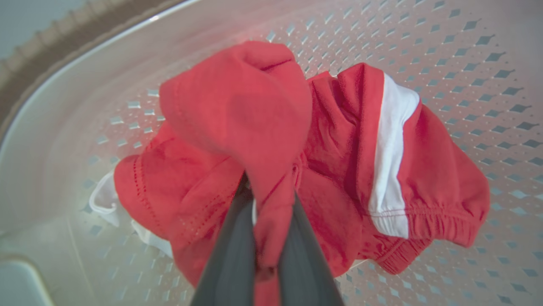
camera proximity the spot at (62, 32) vs the red shorts seen at (424, 170):
the spot at (62, 32)
sensor-to-spot at (66, 159) distance:
3.7 in
the spot at (421, 201) depth value:
4.5 in
distance from the red shorts seen at (424, 170) to the spot at (421, 201):
0.8 in
